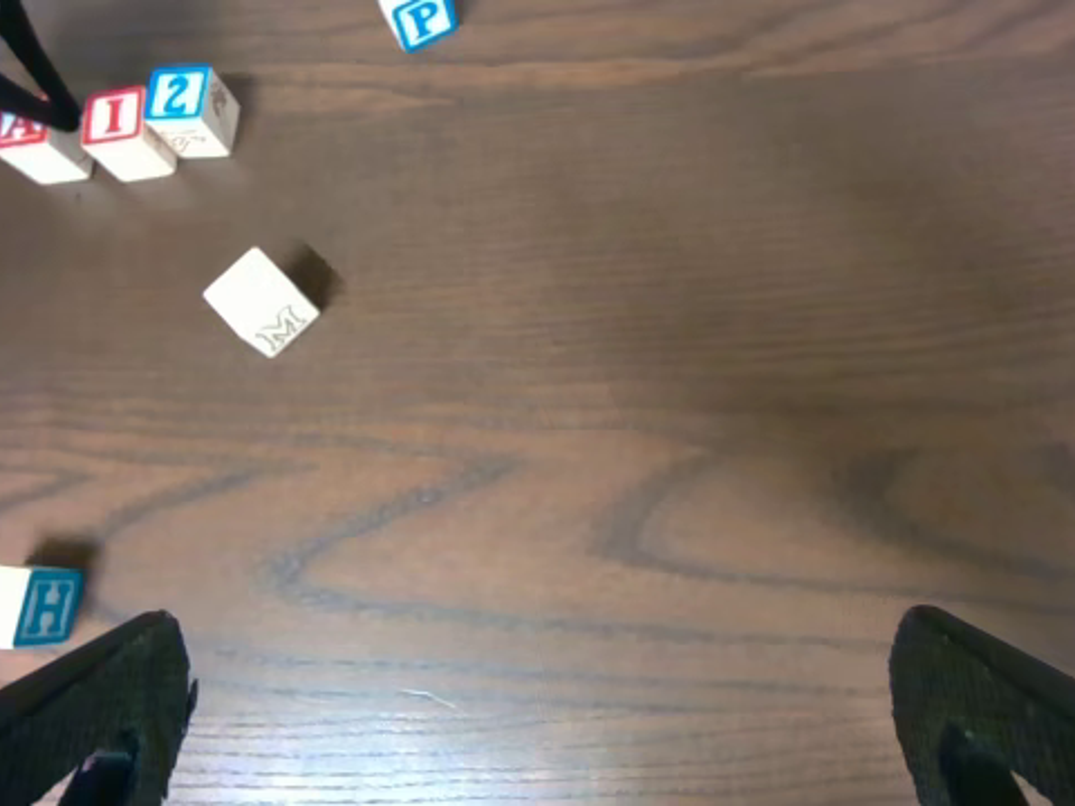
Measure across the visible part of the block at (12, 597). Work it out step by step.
True size: about 3.1 cm
Opposite edges: (9, 647), (15, 566)
Apparent size = sqrt((15 - 9)^2 + (647 - 566)^2) = 81 px
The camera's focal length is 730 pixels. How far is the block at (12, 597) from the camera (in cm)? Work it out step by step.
Depth = focal length * true size / apparent size = 730 * 3.1 / 81 = 27.9 cm
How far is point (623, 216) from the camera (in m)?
0.329
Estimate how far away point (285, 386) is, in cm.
32.5
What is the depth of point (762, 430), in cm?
29.6
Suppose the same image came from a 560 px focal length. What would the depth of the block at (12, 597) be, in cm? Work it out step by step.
Depth = focal length * true size / apparent size = 560 * 3.1 / 81 = 21.4 cm
